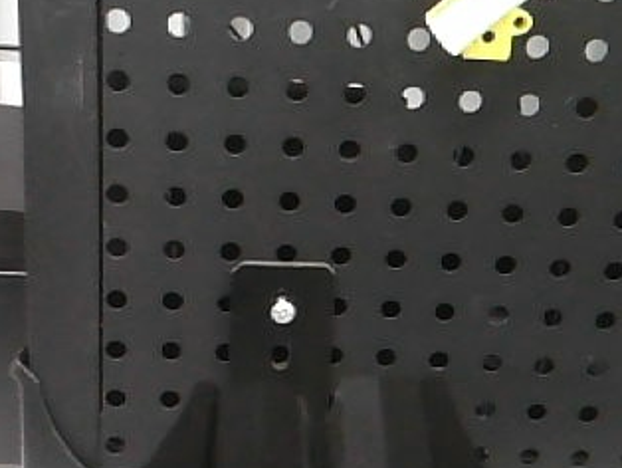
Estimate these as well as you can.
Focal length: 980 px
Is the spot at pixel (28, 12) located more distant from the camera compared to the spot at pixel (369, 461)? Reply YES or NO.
YES

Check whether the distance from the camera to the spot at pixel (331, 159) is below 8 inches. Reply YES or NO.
NO

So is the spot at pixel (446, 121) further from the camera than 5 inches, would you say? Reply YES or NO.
YES

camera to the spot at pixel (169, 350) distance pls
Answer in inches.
11.5 inches

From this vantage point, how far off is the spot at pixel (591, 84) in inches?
10.3 inches

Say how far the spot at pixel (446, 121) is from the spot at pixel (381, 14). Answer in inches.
1.4 inches

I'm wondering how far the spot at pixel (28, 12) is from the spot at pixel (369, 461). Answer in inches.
7.5 inches

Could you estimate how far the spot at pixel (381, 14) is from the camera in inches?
10.0 inches

